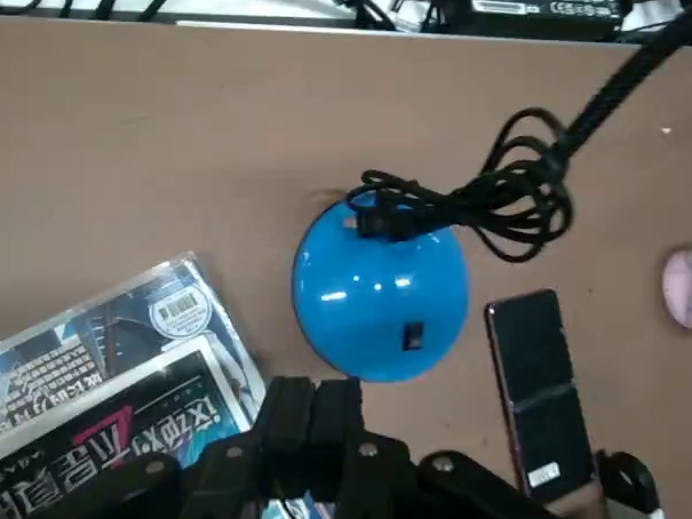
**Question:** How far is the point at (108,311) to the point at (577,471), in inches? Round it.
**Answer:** about 15 inches

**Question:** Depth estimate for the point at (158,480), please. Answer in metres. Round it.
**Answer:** about 0.09 metres

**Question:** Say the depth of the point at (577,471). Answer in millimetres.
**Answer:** about 371 millimetres

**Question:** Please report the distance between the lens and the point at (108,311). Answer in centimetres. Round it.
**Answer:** about 26 centimetres

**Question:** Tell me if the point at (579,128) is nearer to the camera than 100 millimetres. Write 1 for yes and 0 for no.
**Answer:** 0

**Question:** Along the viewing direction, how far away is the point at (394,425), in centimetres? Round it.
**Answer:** about 32 centimetres

